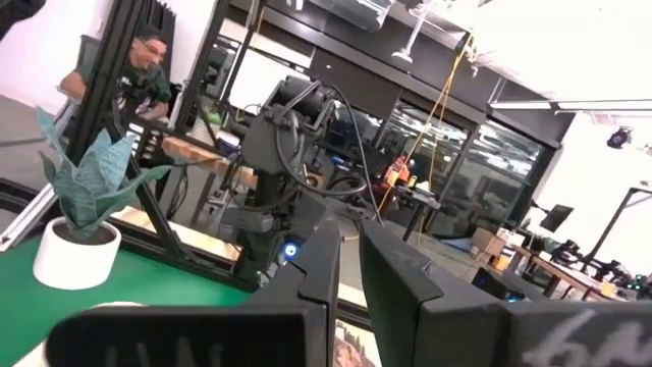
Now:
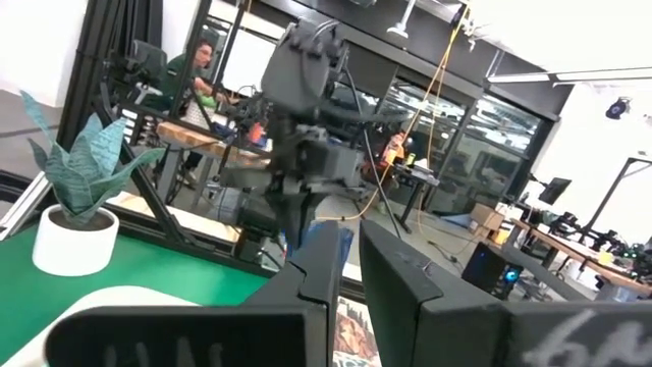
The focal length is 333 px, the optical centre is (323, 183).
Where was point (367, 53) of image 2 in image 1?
[372, 76]
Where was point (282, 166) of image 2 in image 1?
moved
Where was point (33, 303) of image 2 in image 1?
[30, 316]
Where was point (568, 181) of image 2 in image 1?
[570, 209]
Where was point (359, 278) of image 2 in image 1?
[357, 301]
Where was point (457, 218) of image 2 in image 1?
[458, 242]
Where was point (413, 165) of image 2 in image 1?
[414, 187]
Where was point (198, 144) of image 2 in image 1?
[201, 160]
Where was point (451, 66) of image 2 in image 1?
[454, 91]
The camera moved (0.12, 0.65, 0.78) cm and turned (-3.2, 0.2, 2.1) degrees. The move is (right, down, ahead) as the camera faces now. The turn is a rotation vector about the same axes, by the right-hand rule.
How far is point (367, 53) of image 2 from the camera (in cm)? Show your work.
In image 1: (372, 76)
Lens distortion: small
Without the rotation = (372, 76) rotated by (3.2, -0.2, -2.1) degrees = (367, 53)
Shift in x = 367 - 367 = 0 px, too small to triangulate
Depth by eye ~ 405.8 cm
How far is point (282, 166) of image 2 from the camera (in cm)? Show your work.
In image 1: it moved, so can't triangulate
Depth by eye ~ 36.9 cm
